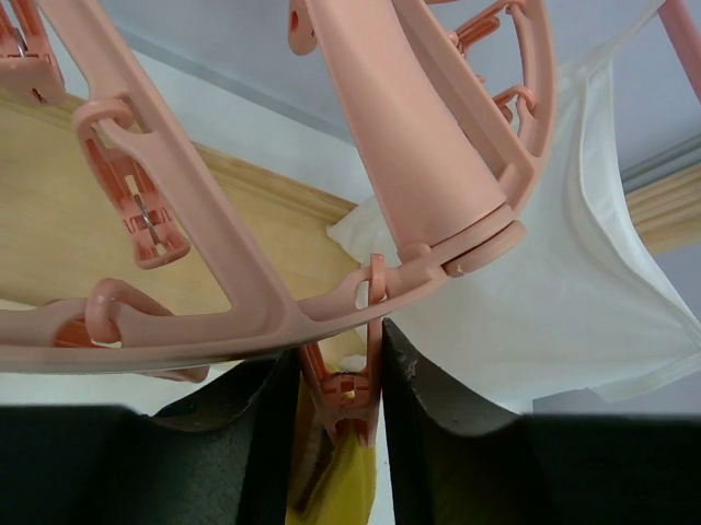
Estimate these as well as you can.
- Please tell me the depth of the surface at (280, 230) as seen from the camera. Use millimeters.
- 555 mm
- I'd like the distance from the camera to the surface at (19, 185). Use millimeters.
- 436 mm
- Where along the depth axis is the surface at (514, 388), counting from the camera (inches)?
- 13.1 in
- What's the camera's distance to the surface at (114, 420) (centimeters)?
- 3.4 cm
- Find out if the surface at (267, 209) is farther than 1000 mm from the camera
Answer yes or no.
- no
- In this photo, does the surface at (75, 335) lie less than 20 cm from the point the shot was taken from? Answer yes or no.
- yes
